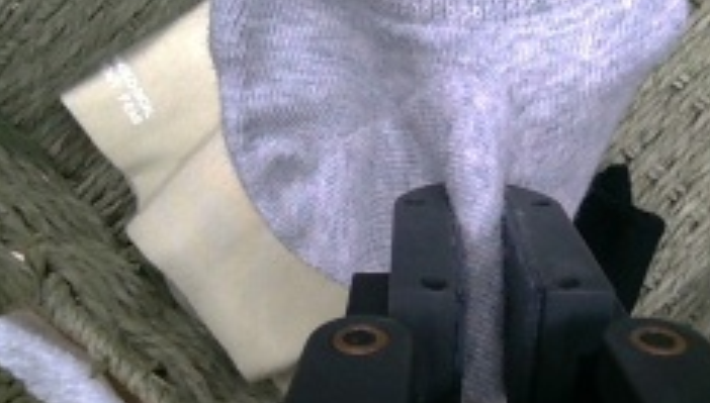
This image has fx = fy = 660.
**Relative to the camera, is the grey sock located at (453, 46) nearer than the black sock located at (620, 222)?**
Yes.

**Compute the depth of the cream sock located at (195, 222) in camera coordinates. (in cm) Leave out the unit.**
18.1

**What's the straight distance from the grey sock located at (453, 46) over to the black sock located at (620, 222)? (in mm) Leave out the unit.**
90

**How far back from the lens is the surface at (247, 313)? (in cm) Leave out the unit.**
17.8

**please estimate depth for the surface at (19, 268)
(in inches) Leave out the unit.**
6.0

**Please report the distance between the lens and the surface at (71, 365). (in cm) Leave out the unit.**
13.8

